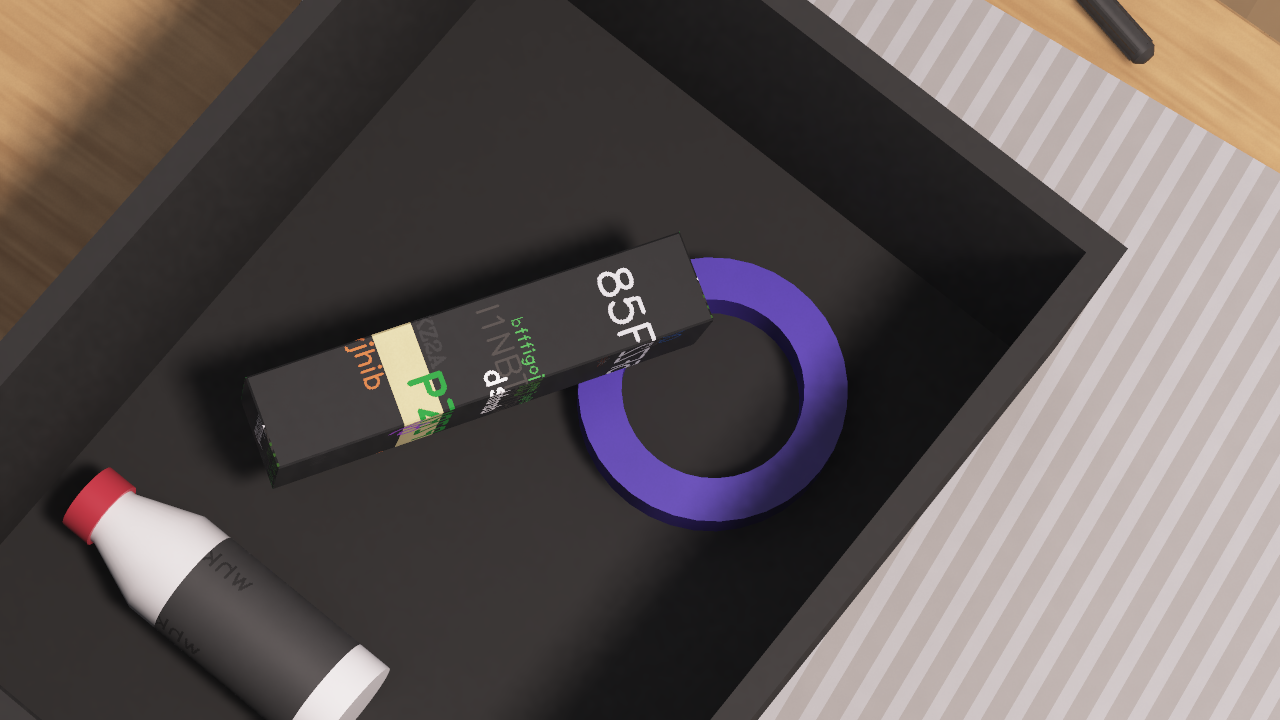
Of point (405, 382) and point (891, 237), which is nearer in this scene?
point (405, 382)

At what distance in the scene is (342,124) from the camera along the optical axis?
1.325 m

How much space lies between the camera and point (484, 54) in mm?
1370

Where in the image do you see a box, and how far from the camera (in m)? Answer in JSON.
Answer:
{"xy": [474, 359], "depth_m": 1.257}

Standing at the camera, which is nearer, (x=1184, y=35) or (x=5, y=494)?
(x=5, y=494)

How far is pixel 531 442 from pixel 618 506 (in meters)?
0.045

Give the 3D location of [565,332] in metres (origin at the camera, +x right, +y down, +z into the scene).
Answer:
(-0.030, -0.011, 1.266)

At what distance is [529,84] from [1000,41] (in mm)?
206

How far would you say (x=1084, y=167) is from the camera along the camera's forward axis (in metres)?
1.372

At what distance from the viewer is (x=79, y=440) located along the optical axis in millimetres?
1310

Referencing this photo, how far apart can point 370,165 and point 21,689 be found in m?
0.264

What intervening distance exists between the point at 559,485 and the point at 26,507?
22.0 cm

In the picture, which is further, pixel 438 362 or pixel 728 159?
pixel 728 159

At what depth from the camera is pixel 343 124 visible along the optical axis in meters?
1.327

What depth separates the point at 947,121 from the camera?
119.6cm

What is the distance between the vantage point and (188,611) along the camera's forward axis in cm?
126.7

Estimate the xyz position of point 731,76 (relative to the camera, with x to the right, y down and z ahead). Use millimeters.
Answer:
(38, -117, 1307)

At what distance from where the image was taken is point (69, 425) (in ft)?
4.200
